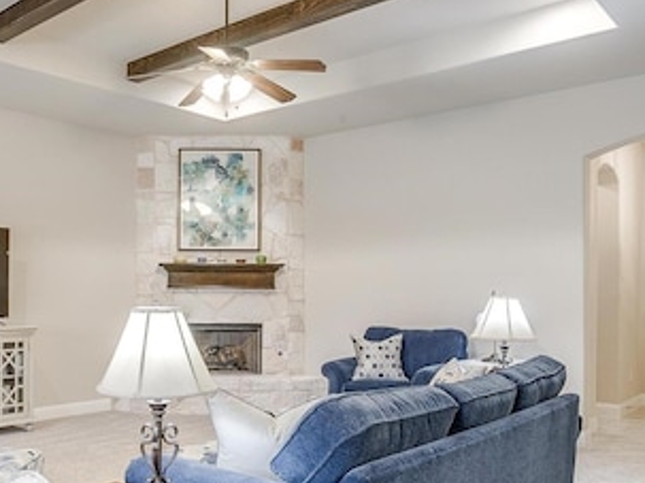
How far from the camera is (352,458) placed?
2.06m

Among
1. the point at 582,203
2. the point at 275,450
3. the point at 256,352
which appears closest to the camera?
the point at 275,450

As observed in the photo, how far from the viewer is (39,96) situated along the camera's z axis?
5620 mm

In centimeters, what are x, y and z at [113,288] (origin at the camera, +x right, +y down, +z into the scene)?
(-213, 47, 678)

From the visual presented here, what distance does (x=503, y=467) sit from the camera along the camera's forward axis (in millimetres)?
2914

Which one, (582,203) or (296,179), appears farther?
(296,179)

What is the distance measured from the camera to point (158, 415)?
2031 mm

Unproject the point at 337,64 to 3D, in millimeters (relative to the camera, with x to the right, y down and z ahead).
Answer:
(82, -1477, 6153)

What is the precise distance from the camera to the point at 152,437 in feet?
6.70

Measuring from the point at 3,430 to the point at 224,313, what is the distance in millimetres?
2588

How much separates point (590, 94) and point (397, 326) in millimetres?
2528

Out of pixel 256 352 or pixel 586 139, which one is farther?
pixel 256 352

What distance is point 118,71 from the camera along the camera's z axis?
5.68 metres

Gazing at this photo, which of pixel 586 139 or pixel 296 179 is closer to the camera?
pixel 586 139

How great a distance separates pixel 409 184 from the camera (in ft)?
23.0

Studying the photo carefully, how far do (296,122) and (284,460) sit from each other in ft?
16.8

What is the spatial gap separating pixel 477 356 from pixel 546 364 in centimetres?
286

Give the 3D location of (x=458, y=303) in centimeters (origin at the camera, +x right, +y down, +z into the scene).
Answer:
(119, 58, 665)

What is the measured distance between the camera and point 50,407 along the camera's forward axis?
19.8 ft

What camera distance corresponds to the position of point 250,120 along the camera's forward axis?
6755 mm

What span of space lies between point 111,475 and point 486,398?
2.61 meters

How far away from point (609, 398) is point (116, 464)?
532 cm

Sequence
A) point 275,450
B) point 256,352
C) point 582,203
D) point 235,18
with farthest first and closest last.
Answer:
point 256,352 → point 582,203 → point 235,18 → point 275,450
